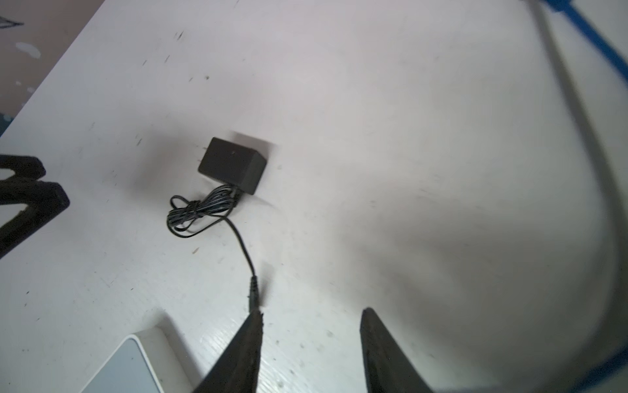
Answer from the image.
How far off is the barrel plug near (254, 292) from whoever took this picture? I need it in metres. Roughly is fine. 0.18 m
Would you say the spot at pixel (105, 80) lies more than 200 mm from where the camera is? Yes
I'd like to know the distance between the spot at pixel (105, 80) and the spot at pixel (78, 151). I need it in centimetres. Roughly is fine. 11 cm
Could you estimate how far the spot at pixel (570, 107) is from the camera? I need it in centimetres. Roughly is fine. 16 cm
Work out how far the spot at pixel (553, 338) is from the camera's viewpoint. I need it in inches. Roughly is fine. 5 in
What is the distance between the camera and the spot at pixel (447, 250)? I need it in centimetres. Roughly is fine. 16 cm
